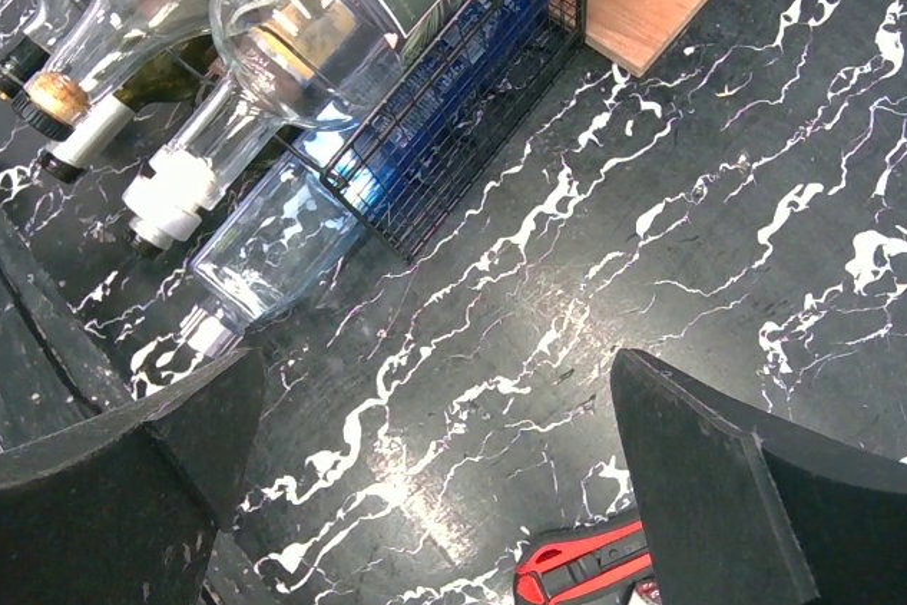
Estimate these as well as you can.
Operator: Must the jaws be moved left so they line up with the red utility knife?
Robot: No
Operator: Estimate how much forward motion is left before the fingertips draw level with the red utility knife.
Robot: 2.0 cm
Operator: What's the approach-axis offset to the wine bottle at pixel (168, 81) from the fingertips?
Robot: 30.4 cm
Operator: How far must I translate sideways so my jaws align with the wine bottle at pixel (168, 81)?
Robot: 18.7 cm to the left
